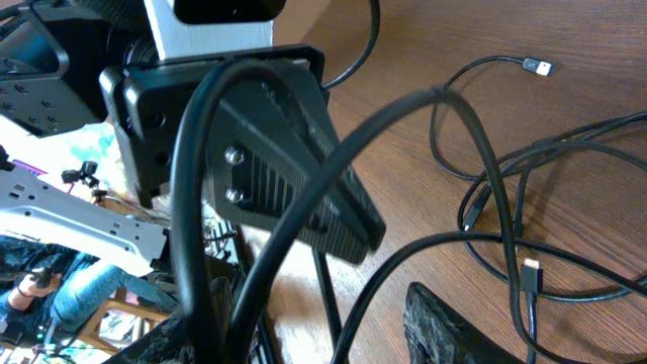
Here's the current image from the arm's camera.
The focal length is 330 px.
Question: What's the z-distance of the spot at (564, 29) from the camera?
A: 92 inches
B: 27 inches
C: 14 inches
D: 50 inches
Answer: C

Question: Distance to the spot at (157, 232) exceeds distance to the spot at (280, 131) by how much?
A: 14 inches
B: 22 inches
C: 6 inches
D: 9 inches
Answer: A

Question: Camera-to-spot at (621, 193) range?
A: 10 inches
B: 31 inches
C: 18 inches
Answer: A

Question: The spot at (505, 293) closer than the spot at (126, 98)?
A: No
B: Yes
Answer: A

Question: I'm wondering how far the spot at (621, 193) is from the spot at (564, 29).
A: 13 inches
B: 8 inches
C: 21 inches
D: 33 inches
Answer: B

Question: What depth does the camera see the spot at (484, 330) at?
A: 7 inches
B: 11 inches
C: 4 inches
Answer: B

